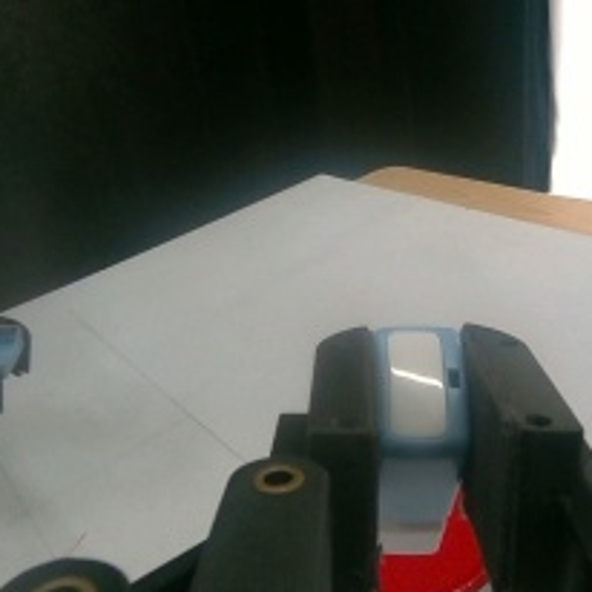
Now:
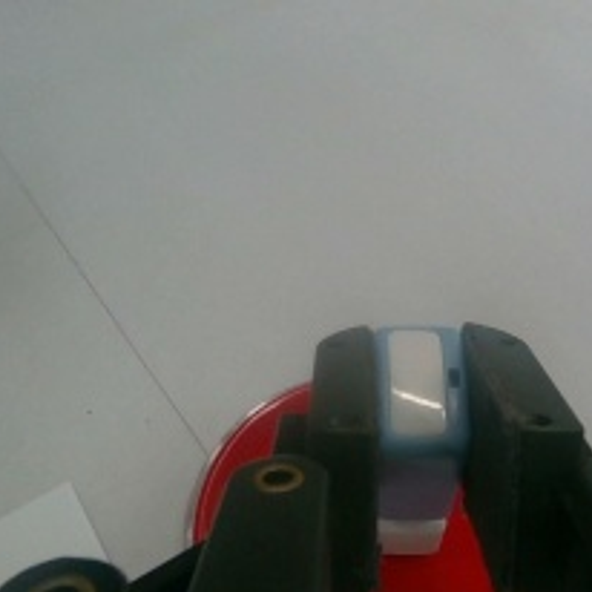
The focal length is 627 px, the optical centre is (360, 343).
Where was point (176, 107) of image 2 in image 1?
[258, 340]
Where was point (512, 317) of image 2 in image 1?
hidden
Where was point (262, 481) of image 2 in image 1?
on the gripper
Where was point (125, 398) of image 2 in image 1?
hidden
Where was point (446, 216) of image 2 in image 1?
hidden
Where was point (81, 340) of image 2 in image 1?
[226, 475]
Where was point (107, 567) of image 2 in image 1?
on the gripper
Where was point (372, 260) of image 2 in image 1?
hidden
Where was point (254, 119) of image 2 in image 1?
[308, 338]
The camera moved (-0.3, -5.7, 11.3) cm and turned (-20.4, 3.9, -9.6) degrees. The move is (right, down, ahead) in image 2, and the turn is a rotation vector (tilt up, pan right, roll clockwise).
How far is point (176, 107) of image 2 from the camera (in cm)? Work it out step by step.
Match in image 1: (258, 340)
Lens distortion: small
Corrected for the turn = (258, 340) rotated by (20.4, -3.9, 9.6) degrees = (226, 83)
Shift in x = 226 - 176 = 50 px
Pixels from centre = 226 - 360 = -134 px
Depth = (focal length * move right - pixels from centre * move ahead) / shift = (627 * (-0.3) - (-134) * 11.3) / 50 = (-188.1 - (-1514.2)) / 50 = 1326.1 / 50 = 26.5 cm
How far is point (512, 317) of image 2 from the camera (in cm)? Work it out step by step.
Match in image 1: hidden, so can't triangulate
Depth ≈ 19.4 cm
